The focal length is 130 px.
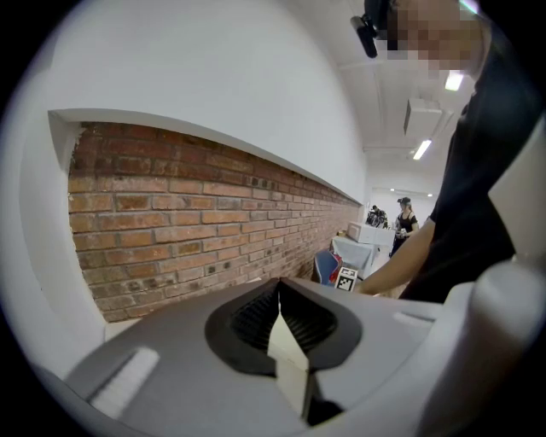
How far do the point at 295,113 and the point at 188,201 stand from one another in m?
0.651

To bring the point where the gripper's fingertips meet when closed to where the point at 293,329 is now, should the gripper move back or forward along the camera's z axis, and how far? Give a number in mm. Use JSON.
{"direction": "back", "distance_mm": 26}

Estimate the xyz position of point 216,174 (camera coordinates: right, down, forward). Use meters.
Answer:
(-0.235, -0.179, 0.481)

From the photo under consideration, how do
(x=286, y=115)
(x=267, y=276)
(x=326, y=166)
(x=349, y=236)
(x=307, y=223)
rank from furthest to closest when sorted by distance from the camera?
(x=349, y=236), (x=307, y=223), (x=326, y=166), (x=267, y=276), (x=286, y=115)

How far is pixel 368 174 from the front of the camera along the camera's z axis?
367.5 cm

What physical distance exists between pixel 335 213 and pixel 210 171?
1738 mm

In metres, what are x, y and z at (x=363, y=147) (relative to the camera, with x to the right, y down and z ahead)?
(2.162, -1.741, 2.528)

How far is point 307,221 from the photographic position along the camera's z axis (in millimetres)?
1131

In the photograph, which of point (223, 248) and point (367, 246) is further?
point (367, 246)

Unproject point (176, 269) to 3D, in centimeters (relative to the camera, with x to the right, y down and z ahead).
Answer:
(-38.1, 19.8, 40.9)

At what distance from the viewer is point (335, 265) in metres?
1.255

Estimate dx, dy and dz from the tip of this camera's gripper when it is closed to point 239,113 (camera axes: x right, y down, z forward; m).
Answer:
(-0.123, -0.398, 0.236)

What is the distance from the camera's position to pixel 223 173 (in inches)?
19.72

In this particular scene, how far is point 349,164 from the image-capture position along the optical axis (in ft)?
4.936

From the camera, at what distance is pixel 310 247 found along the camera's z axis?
4.217 feet

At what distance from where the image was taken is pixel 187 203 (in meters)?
0.418

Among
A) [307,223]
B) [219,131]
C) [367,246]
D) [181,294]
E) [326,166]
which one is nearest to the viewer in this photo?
[219,131]

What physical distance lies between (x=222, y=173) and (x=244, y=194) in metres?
0.145

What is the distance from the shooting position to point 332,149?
3.190 ft

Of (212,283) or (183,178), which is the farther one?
(212,283)

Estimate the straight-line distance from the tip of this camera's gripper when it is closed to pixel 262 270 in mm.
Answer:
735

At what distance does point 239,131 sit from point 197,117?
13.8cm

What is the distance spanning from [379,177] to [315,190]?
401.9 centimetres

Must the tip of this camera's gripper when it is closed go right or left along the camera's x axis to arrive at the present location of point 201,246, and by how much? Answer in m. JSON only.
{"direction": "left", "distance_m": 0.306}

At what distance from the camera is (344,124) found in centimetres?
120.2

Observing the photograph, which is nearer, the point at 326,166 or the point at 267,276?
the point at 267,276

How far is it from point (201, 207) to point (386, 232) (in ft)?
7.295
